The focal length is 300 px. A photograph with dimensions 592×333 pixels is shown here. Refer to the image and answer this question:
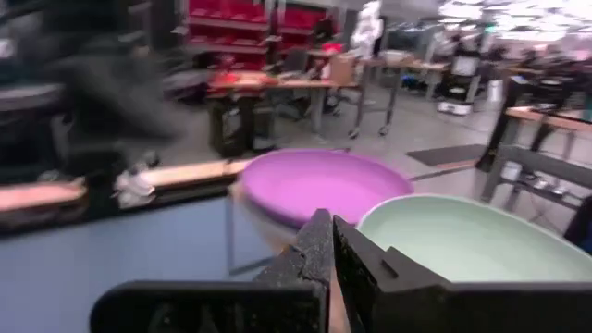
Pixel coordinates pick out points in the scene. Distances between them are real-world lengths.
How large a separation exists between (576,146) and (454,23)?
2.927m

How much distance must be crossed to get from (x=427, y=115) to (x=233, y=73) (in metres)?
3.293

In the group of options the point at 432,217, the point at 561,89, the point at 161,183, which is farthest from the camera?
the point at 561,89

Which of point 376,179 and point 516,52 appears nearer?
point 376,179

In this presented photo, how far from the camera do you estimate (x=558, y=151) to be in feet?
8.070

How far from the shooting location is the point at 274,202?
31.3 cm

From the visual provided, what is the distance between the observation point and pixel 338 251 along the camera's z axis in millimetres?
88

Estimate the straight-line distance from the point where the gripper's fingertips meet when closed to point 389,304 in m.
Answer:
0.057

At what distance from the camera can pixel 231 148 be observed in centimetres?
299.8

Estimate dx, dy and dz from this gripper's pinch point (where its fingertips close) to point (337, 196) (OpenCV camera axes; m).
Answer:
(0.036, 0.015, 0.241)

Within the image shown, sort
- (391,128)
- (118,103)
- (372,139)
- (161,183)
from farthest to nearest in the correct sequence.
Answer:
1. (391,128)
2. (372,139)
3. (161,183)
4. (118,103)

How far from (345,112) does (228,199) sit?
13.461ft

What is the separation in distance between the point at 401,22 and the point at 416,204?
5194 mm

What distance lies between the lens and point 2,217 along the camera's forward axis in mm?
466

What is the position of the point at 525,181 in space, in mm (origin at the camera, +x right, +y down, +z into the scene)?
(1850, 113, 2400)

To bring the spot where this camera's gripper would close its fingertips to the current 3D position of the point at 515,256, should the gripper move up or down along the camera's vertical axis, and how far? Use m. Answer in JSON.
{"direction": "down", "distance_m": 0.052}

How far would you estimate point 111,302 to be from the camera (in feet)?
0.118

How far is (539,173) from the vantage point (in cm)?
238.4

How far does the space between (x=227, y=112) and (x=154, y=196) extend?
2.396 meters

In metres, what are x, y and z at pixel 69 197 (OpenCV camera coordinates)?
(-0.417, 0.054, 0.542)

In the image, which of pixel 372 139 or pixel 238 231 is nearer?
pixel 238 231

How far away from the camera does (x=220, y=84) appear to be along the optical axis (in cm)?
281.4

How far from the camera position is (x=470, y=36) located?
4.494m

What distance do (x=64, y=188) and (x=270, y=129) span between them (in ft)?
8.968

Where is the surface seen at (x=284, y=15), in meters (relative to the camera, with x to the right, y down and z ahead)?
(-0.170, -1.971, 3.849)

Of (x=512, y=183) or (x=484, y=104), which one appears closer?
(x=512, y=183)

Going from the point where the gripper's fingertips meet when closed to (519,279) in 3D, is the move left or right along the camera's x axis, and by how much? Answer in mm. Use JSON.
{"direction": "right", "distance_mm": 160}
